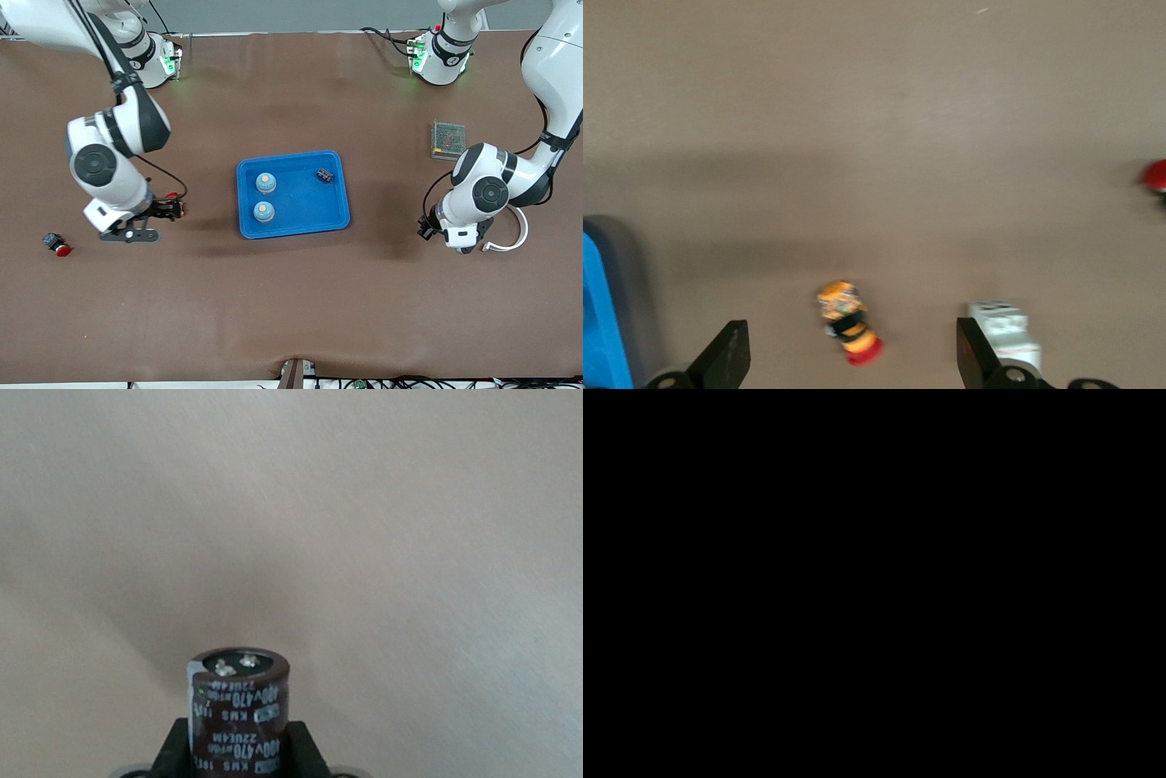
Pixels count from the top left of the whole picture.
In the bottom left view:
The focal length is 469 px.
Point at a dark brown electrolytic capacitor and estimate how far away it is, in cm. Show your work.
Pixel: (236, 707)
Opposite edges: (192, 758), (281, 758)
Size in pixels = 281 - 192 = 89 px
Physical size ≈ 2.5 cm
Depth = focal length * physical size / size in pixels = 469 * 2.5 / 89 = 13.2 cm
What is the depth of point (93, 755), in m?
0.220
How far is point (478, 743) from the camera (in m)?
0.202
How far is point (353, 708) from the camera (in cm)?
20.4
